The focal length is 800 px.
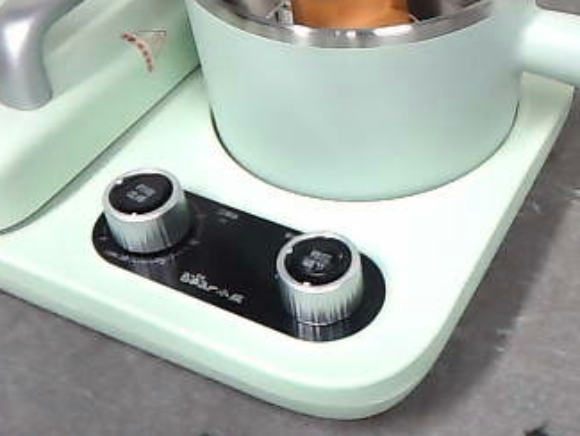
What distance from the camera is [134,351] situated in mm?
381

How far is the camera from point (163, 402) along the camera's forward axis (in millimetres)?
359

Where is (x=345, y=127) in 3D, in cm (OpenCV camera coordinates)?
(2.3, -3.7, 33.0)

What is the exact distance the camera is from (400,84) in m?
0.315

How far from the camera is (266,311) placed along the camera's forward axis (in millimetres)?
318

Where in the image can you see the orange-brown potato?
[348, 11]

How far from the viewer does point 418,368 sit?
305mm

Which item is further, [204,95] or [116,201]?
[204,95]

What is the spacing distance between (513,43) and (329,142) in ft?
0.281

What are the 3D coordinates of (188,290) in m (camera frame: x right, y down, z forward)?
(-0.041, 0.030, 0.331)

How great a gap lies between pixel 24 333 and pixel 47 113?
0.349 feet

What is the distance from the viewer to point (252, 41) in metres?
0.317

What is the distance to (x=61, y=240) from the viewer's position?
14.10 inches

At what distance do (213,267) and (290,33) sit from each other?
100mm

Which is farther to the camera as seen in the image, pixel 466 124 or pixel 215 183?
pixel 215 183

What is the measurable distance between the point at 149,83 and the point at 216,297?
0.134 m

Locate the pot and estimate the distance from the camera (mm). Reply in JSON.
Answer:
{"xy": [361, 92], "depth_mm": 317}

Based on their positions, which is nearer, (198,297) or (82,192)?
(198,297)

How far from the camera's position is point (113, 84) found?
0.391m
